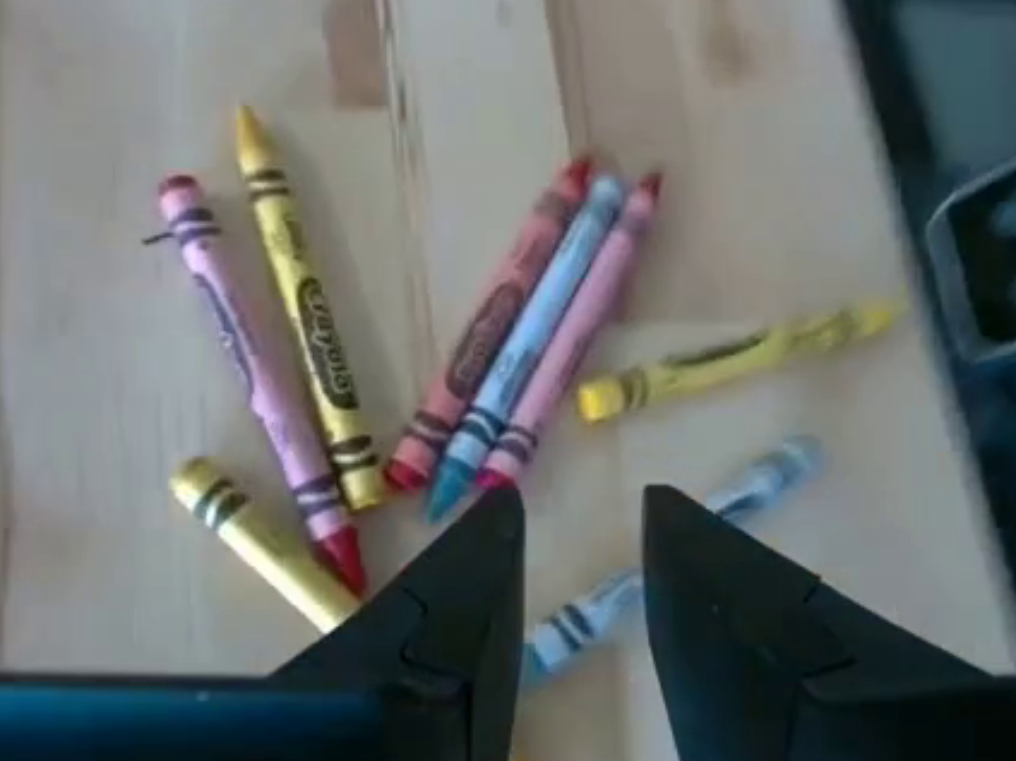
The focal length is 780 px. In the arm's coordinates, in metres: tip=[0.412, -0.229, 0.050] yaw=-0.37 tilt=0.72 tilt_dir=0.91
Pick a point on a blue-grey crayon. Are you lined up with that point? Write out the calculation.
Blue-grey crayon: pixel (491, 409)
Going straight down, the gripper lands at: (502, 570)
Offset right in the picture ~ -0.004 m
Offset up in the picture ~ 0.032 m
Picture right, in the arm's axes = (cos(yaw), sin(yaw)) = (cos(-0.37), sin(-0.37)) = (0.932, -0.362)
Picture up, in the arm's axes = (-sin(yaw), cos(yaw)) = (0.362, 0.932)
Move = offset right * picture right + offset up * picture up = -0.004 * (0.932, -0.362) + 0.032 * (0.362, 0.932) = (0.008, 0.031) m
Target = tip + move = (0.412, -0.229) + (0.008, 0.031) = (0.420, -0.198) m
Length of the move = sqrt(0.008**2 + 0.031**2) = 0.032 m
Lined up (within 0.02 m)? 0.032 >= 0.02, so no
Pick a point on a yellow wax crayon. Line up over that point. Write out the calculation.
Yellow wax crayon: pixel (270, 550)
Going straight down, the gripper lands at: (502, 570)
Offset right in the picture ~ -0.046 m
Offset up in the picture ~ 0.002 m
Picture right, in the arm's axes = (cos(yaw), sin(yaw)) = (cos(-0.37), sin(-0.37)) = (0.932, -0.362)
Picture up, in the arm's axes = (-sin(yaw), cos(yaw)) = (0.362, 0.932)
Move = offset right * picture right + offset up * picture up = -0.046 * (0.932, -0.362) + 0.002 * (0.362, 0.932) = (-0.042, 0.019) m
Target = tip + move = (0.412, -0.229) + (-0.042, 0.019) = (0.370, -0.210) m
Length of the move = sqrt((-0.042)**2 + 0.019**2) = 0.046 m
Lined up already (within 0.02 m)? 0.046 >= 0.02, so no
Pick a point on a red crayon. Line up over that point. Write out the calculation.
Red crayon: pixel (522, 267)
Going straight down, the gripper lands at: (502, 570)
Offset right in the picture ~ 0.003 m
Offset up in the picture ~ 0.065 m
Picture right, in the arm's axes = (cos(yaw), sin(yaw)) = (cos(-0.37), sin(-0.37)) = (0.932, -0.362)
Picture up, in the arm's axes = (-sin(yaw), cos(yaw)) = (0.362, 0.932)
Move = offset right * picture right + offset up * picture up = 0.003 * (0.932, -0.362) + 0.065 * (0.362, 0.932) = (0.026, 0.059) m
Target = tip + move = (0.412, -0.229) + (0.026, 0.059) = (0.438, -0.170) m
Length of the move = sqrt(0.026**2 + 0.059**2) = 0.064 m
Lined up already (within 0.02 m)? 0.064 >= 0.02, so no
